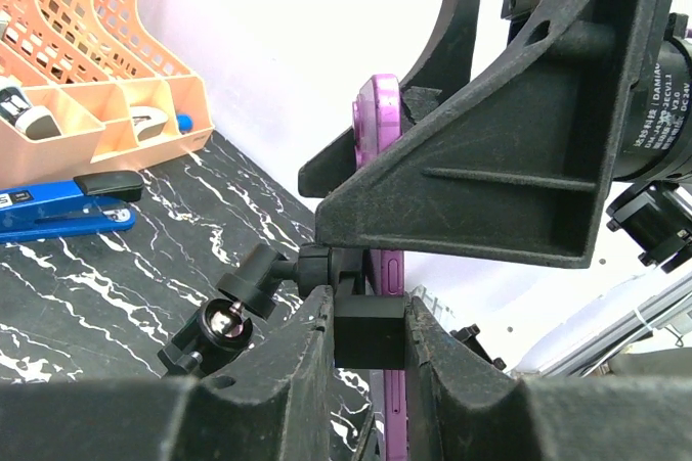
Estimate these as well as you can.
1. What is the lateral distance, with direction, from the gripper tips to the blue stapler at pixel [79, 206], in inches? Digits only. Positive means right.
-11.1
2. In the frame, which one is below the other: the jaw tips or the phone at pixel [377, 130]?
the jaw tips
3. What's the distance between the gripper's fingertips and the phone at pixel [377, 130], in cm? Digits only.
5.6
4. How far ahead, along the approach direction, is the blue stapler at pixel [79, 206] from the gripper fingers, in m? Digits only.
0.217
